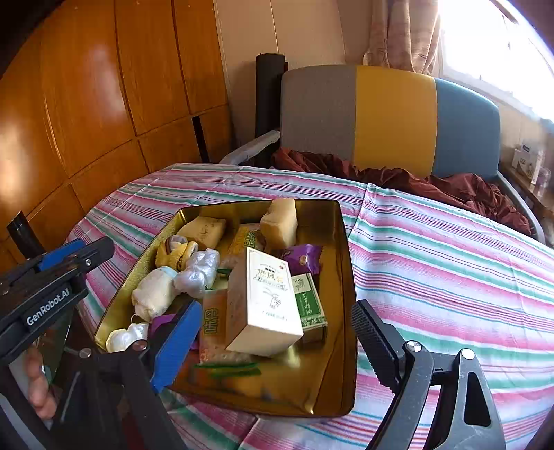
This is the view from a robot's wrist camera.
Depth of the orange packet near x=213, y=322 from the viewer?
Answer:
20.0 cm
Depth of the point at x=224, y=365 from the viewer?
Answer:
16.9 cm
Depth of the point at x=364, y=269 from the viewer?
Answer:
27.3 cm
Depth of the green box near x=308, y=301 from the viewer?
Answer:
20.1 cm
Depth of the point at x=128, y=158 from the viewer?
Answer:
74.2 cm
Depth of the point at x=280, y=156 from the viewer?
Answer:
58.2 cm
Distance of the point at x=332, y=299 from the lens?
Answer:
24.0 cm
